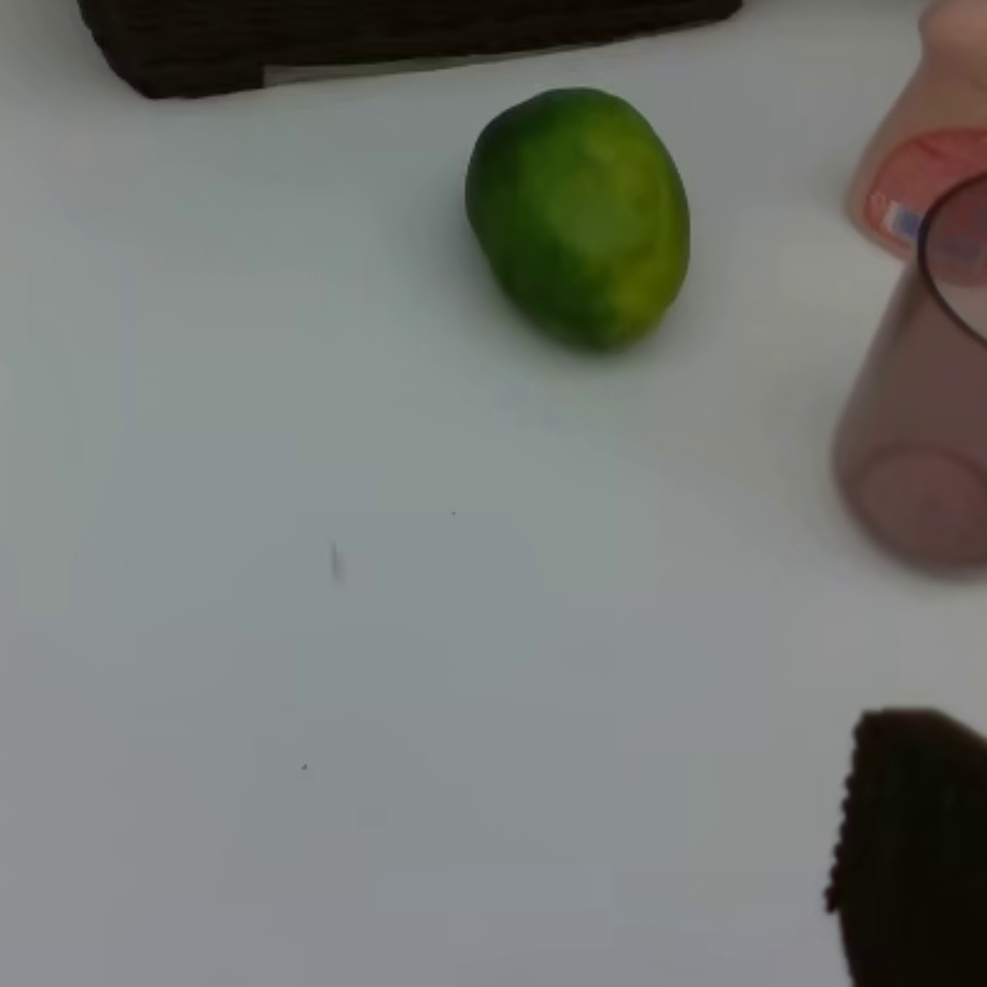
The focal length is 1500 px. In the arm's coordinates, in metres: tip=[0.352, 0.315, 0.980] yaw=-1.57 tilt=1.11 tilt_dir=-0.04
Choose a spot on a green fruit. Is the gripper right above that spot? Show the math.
Green fruit: pixel (580, 216)
Where the gripper would land: below the picture
Error right in the picture ~ 0.091 m
Error up in the picture ~ 0.267 m
Picture right, in the arm's axes = (cos(yaw), sin(yaw)) = (cos(-1.57), sin(-1.57)) = (0.001, -1.000)
Picture up, in the arm's axes = (-sin(yaw), cos(yaw)) = (1.000, 0.001)
Move = error right * picture right + error up * picture up = 0.091 * (0.001, -1.000) + 0.267 * (1.000, 0.001) = (0.267, -0.091) m
New position = tip + move = (0.352, 0.315) + (0.267, -0.091) = (0.619, 0.224) m
Distance to move = sqrt(0.267**2 + (-0.091)**2) = 0.282 m
Lined up (within 0.02 m)? 0.282 >= 0.02, so no
